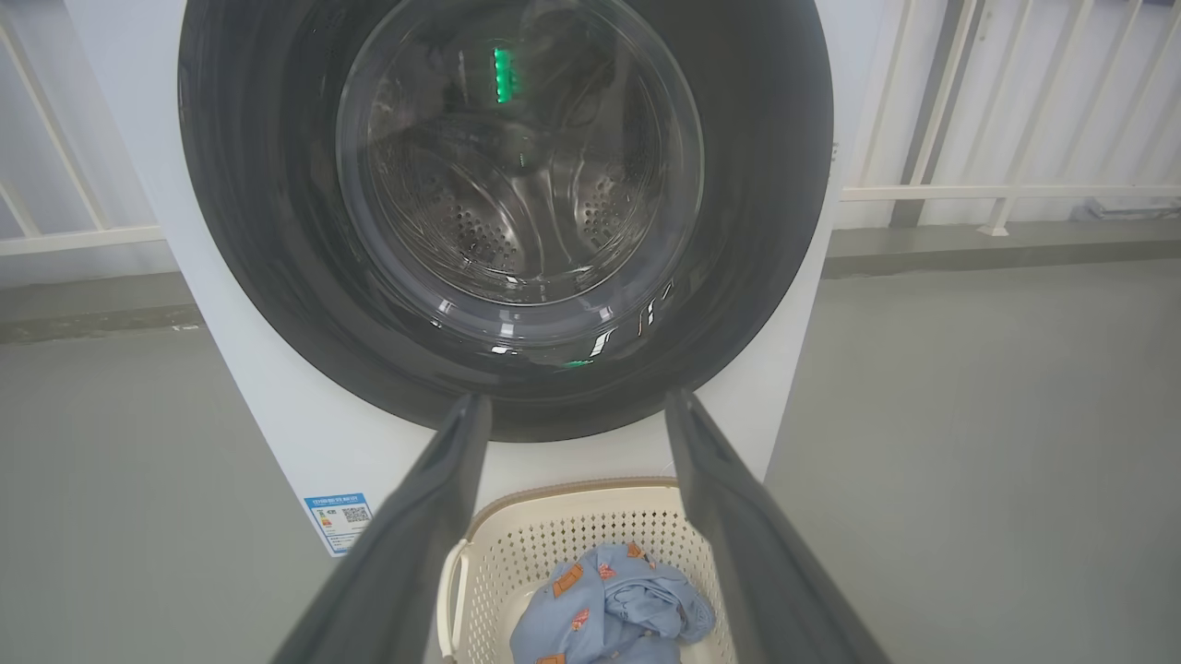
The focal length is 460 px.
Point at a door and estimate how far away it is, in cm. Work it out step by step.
Location: (278, 278)
Endpoints: (206, 220), (816, 220)
Size in pixels = 816 - 206 = 610 px
Actual size ≈ 45.2 cm
Depth = focal length * actual size / size in pixels = 460 * 45.2 / 610 = 34.1 cm
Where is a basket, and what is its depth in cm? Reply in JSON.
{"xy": [554, 525], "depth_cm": 50.4}
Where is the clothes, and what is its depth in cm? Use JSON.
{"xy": [613, 609], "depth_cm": 40.4}
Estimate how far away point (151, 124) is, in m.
0.298
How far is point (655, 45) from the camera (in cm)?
31.6
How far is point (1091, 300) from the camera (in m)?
1.088
